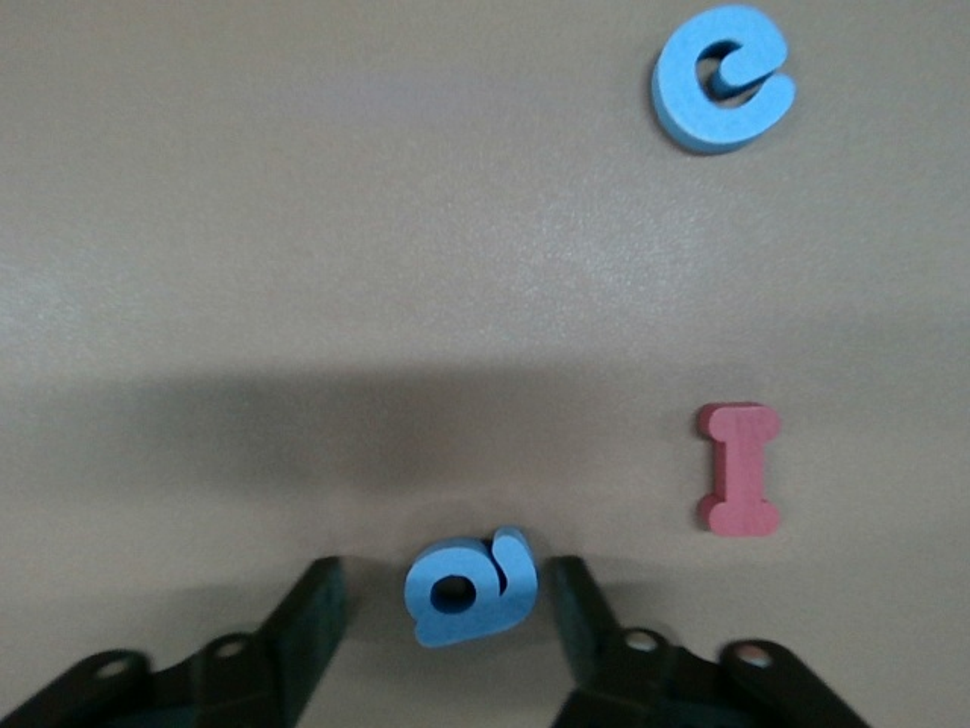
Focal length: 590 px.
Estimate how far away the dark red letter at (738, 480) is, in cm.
14.1
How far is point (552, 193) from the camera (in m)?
0.144
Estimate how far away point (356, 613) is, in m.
0.149
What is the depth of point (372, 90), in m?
0.142
